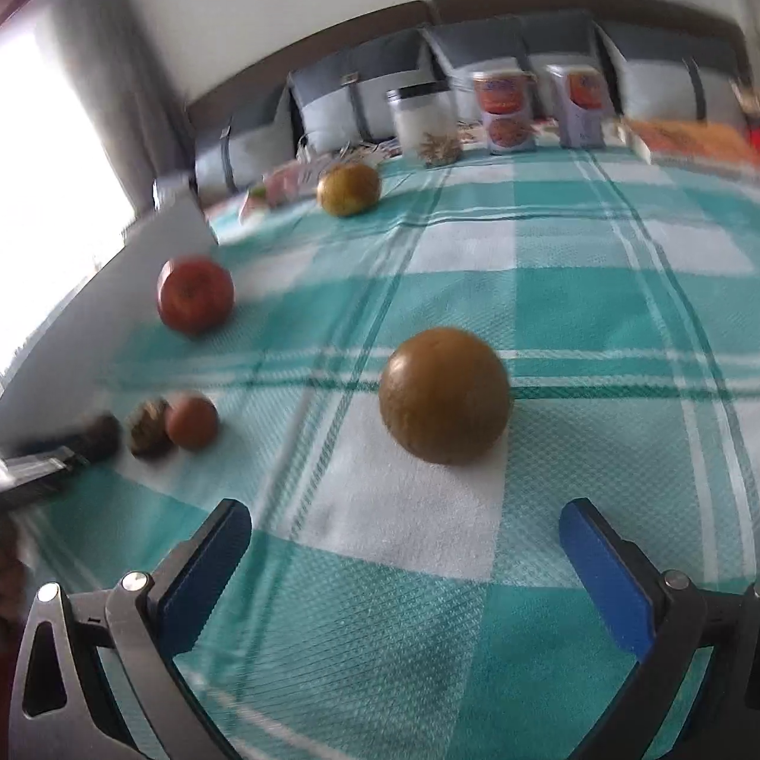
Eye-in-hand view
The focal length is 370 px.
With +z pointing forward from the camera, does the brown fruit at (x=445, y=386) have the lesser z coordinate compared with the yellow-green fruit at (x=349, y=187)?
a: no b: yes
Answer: b
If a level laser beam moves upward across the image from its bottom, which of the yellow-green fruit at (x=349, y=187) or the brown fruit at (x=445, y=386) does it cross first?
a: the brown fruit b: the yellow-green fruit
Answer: a
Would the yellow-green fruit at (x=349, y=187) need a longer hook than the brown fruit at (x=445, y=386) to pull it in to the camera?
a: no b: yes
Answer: b
